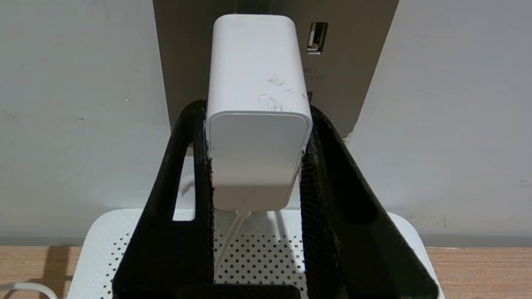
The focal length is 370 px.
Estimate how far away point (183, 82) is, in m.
0.15
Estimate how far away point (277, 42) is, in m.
0.12
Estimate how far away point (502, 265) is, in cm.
23.6
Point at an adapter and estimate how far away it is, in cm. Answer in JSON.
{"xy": [259, 112], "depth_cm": 9.9}
